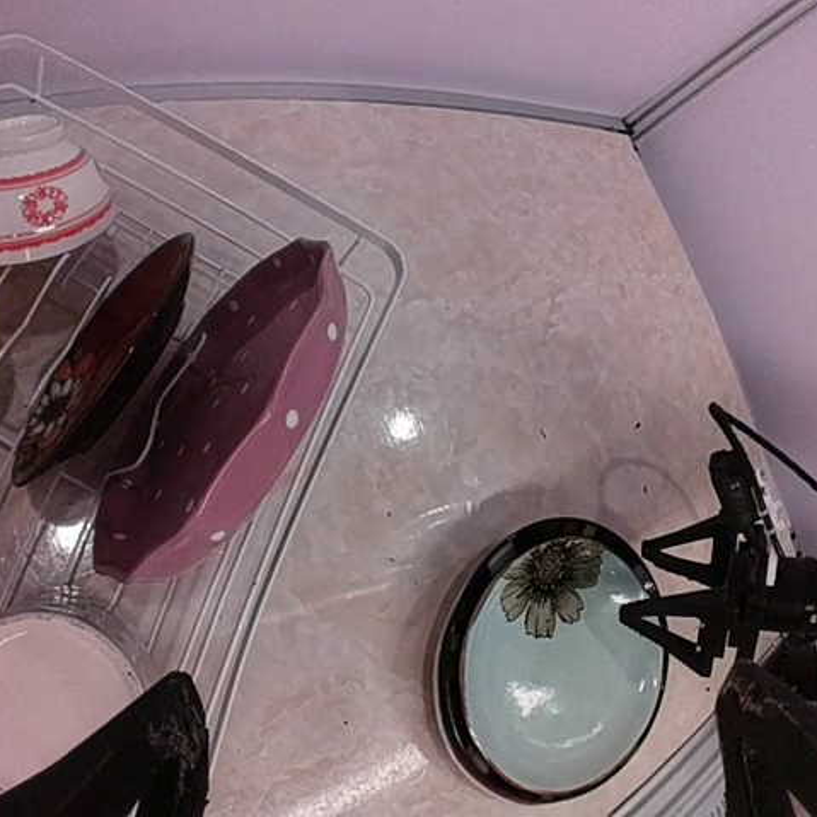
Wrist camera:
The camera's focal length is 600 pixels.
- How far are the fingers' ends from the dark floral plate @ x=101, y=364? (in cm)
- roughly 20.2cm
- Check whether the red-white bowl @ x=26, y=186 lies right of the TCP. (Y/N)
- N
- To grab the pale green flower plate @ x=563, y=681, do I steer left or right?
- Pretty sure it's right.
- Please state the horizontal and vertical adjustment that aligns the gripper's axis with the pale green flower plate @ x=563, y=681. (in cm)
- Move 8.5cm to the right and 28.7cm down.
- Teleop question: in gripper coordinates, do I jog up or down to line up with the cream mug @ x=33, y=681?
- Move the gripper down.
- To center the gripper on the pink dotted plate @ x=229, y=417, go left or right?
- Confirmed: left.
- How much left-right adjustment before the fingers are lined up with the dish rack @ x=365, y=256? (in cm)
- 6.9cm to the left.
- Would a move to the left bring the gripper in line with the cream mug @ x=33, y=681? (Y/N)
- Y
